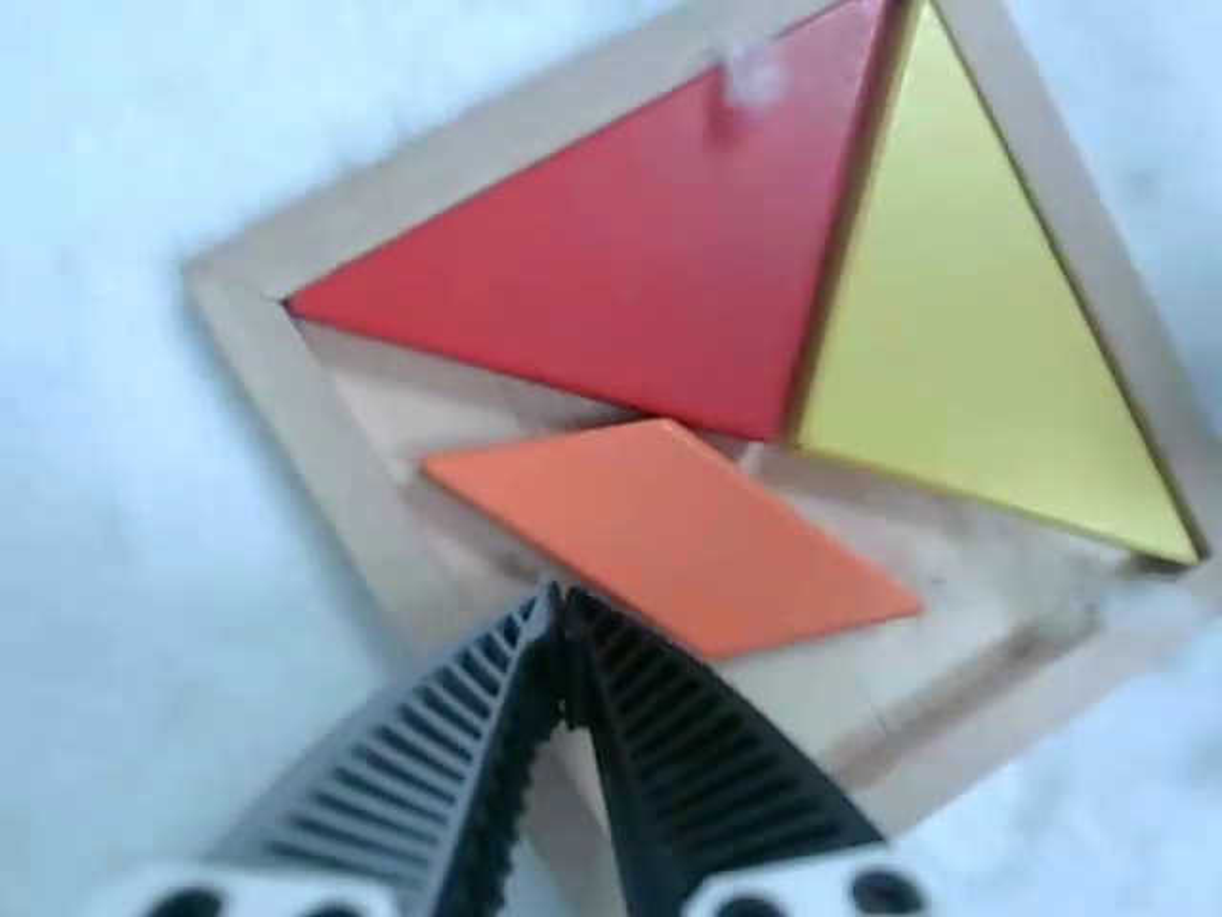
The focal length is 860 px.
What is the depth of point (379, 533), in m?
0.115
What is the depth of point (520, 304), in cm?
11.7
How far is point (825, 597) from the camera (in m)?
0.125
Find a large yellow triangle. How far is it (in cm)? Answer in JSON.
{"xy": [965, 381], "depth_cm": 12.7}
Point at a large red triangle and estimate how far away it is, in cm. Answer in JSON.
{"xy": [638, 272], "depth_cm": 11.9}
